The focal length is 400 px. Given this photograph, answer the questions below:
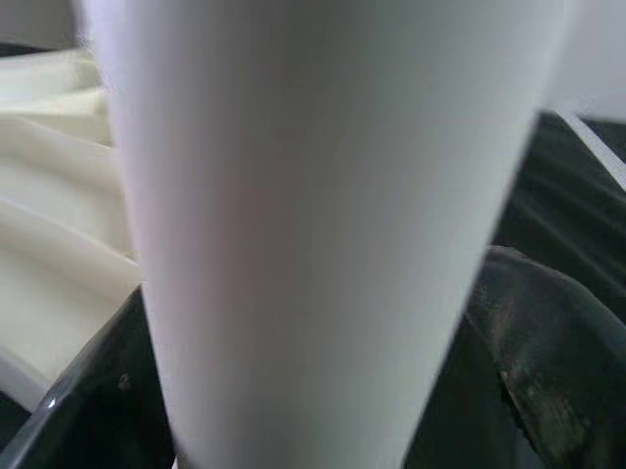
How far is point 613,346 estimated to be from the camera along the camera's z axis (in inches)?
2.24

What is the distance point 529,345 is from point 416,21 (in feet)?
0.186

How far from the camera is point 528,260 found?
0.075m

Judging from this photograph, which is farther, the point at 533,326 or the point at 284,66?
the point at 533,326

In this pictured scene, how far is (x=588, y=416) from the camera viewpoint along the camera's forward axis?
59 millimetres

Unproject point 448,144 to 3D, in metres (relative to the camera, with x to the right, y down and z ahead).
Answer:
(0.016, -0.010, 0.046)

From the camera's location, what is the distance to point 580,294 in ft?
0.220

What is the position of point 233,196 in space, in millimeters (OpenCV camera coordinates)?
(-10, -4, 50)

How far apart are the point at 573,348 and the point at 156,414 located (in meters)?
0.067

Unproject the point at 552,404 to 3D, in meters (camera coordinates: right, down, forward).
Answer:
(0.039, 0.028, 0.064)

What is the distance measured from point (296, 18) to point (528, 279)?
59 mm

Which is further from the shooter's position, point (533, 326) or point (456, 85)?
point (533, 326)

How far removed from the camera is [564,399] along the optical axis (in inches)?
2.43

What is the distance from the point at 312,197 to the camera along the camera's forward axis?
4.8 centimetres

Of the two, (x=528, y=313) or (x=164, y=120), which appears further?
(x=528, y=313)

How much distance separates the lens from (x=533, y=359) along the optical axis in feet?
0.219

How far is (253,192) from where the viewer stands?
0.049 meters

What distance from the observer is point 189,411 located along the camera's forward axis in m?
0.063
